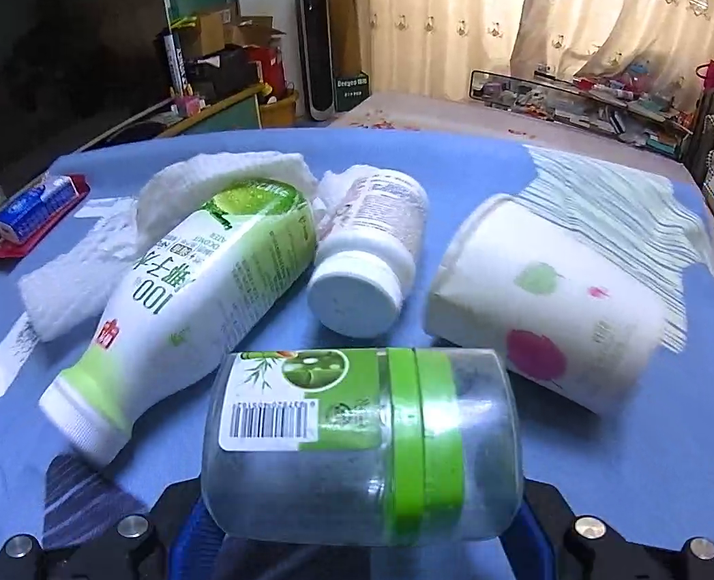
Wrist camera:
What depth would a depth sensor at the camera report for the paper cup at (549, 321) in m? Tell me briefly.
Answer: The camera is 0.136 metres from the paper cup at (549, 321).
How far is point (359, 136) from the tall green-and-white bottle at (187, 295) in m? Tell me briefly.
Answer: I get 0.215 metres.
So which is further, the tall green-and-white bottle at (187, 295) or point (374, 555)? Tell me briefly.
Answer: Probably the tall green-and-white bottle at (187, 295).
